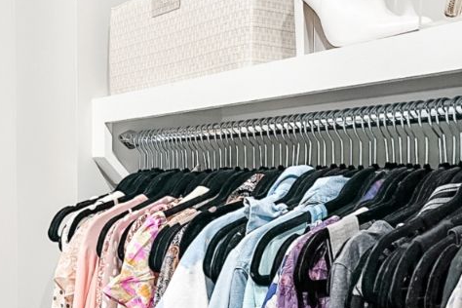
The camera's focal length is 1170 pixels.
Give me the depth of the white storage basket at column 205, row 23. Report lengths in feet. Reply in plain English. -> Roughly 7.3 ft from the viewpoint.
